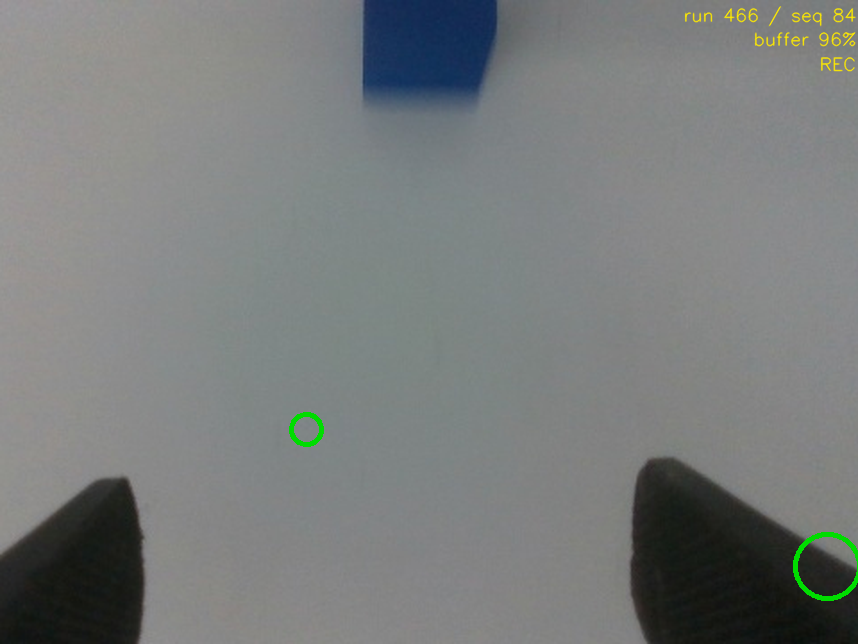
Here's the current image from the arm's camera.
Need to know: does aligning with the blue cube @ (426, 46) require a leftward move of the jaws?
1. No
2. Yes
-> 1. No
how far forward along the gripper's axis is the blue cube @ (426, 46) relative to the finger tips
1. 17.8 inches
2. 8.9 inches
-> 2. 8.9 inches
